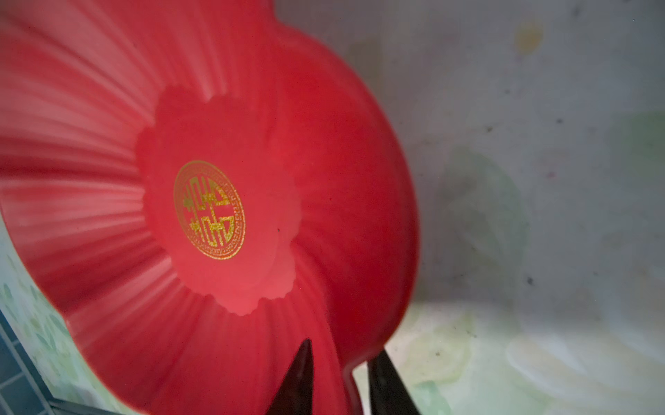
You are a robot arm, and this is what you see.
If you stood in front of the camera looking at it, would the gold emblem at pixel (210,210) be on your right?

yes

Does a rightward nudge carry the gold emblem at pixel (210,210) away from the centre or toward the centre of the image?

toward the centre

